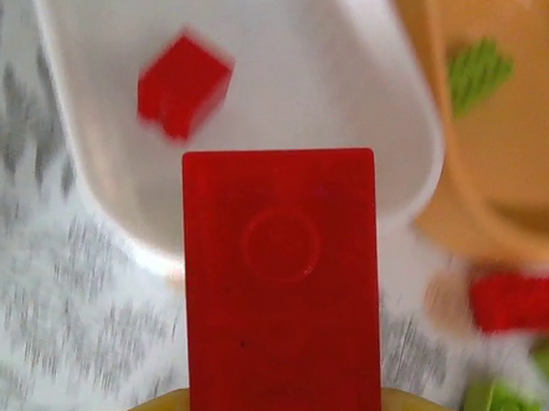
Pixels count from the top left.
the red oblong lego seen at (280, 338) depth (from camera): 69 mm
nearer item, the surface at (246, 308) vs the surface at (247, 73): the surface at (246, 308)
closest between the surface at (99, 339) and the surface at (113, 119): the surface at (99, 339)
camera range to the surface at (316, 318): 70 mm
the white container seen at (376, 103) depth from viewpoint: 262 mm
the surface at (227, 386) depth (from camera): 68 mm
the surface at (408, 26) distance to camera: 282 mm
